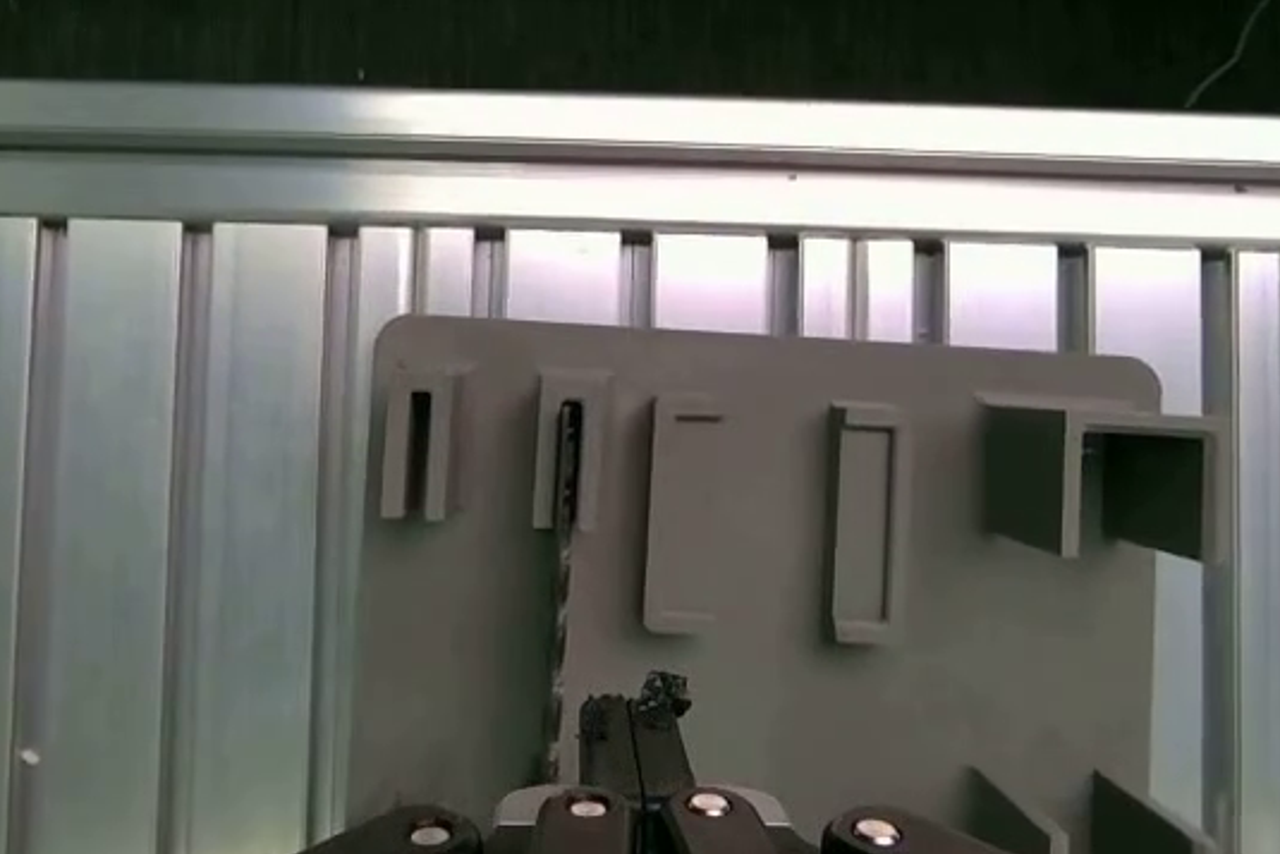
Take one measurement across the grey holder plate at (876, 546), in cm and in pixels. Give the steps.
Real size ~ 20.6 cm
Edge pixels: (363, 574), (1151, 624)
Apparent size = sqrt((1151 - 363)**2 + (624 - 574)**2) = 790 px
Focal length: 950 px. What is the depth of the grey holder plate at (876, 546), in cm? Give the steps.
Depth = focal length * real size / apparent size = 950 * 20.6 / 790 = 24.8 cm
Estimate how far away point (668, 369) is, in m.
0.25
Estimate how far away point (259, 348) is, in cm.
25.2
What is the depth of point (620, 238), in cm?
25.7
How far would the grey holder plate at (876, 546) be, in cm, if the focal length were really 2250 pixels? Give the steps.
Depth = focal length * real size / apparent size = 2250 * 20.6 / 790 = 58.7 cm
